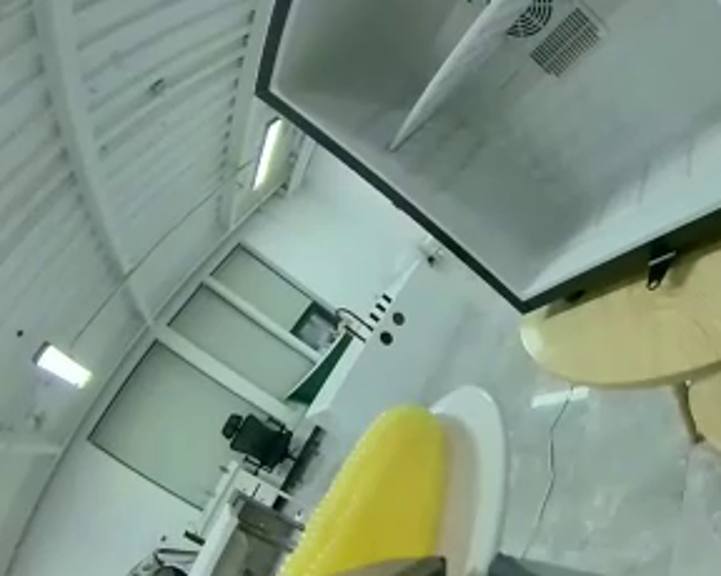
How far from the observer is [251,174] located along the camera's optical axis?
5.022 metres

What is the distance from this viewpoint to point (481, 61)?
1.623 feet

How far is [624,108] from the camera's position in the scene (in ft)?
1.351

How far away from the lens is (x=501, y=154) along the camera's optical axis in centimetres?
55.4

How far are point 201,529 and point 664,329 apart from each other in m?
5.464

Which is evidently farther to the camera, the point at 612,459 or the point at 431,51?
the point at 612,459

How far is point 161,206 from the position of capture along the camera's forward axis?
400.6 cm

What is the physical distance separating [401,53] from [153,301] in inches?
209.06

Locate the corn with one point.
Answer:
[359,497]

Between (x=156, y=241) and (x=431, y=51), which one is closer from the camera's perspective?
(x=431, y=51)

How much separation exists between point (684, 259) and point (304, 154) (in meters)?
5.416

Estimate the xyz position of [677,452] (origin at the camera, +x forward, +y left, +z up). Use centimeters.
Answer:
(70.5, -83.6, -41.1)

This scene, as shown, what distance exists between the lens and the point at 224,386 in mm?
5154

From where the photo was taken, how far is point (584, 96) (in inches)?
17.26

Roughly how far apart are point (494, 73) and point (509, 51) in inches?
1.58

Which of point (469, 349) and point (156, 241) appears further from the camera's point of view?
point (156, 241)

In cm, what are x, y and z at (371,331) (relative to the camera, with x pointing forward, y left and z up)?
(281.6, -7.6, -31.7)

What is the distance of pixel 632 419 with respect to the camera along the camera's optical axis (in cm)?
92.3
